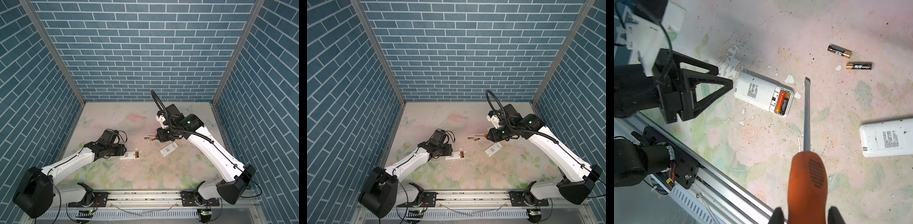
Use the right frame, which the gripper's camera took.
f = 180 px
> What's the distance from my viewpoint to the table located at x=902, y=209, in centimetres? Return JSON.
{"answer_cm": 25.9}
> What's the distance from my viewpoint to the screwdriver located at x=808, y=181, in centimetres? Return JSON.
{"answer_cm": 8.8}
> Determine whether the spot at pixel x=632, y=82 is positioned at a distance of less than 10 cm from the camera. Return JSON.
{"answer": false}
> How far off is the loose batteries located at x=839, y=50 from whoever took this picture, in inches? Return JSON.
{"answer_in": 12.1}
